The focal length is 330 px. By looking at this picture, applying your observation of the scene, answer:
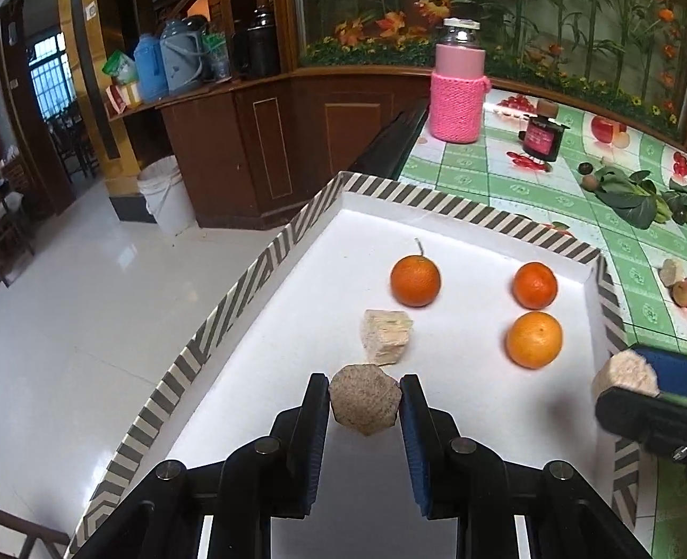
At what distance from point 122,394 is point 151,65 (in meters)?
1.385

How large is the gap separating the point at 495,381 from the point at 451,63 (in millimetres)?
394

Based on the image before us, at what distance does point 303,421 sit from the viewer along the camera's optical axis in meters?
0.088

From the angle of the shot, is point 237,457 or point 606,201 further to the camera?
point 606,201

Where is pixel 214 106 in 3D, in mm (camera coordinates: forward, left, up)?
(1138, 534, 716)

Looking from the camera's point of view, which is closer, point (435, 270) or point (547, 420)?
point (547, 420)

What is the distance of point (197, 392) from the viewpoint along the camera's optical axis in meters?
0.150

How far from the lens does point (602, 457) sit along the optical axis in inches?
4.53

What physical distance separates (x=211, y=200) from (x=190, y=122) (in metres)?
0.421

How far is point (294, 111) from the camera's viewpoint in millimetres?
1271

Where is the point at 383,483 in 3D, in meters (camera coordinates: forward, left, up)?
(0.128, -0.017, -0.093)

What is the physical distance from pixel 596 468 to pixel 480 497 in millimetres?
135

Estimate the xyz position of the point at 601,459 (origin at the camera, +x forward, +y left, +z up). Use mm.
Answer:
(115, -139, -94)

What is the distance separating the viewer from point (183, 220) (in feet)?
5.368

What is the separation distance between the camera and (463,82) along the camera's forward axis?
0.355 metres

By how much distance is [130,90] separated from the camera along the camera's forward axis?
117.1cm

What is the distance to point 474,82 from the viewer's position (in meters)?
0.353

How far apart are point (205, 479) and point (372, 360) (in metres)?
0.118

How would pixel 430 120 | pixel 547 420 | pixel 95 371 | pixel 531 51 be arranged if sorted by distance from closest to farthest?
1. pixel 547 420
2. pixel 430 120
3. pixel 531 51
4. pixel 95 371

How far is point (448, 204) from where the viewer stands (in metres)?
0.239

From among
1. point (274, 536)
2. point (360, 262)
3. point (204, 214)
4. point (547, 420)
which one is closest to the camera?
point (274, 536)

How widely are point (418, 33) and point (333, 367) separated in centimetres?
129.3

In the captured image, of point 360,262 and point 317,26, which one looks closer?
point 360,262
